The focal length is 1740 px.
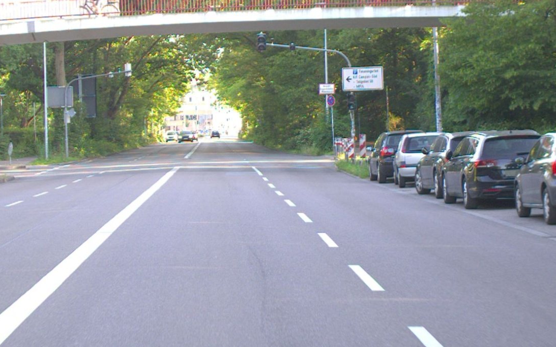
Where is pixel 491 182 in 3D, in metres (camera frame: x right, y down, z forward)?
(4.00, 0.16, 32.84)

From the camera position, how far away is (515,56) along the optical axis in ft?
180

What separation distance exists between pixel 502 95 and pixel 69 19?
55.4 ft

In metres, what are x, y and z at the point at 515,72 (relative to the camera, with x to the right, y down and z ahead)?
(7.33, -3.10, 54.24)

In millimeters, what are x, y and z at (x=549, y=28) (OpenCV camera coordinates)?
(8846, -4730, 57216)

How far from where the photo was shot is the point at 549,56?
191 ft

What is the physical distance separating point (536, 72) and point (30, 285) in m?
38.8

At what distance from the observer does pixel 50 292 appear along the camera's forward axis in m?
15.9

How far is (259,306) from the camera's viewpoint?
14.9m

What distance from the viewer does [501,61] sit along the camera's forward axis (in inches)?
2147

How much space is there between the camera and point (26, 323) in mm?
13459

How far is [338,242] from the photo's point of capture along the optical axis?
912 inches

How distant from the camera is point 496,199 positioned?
33.4m

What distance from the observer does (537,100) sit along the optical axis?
53895 millimetres
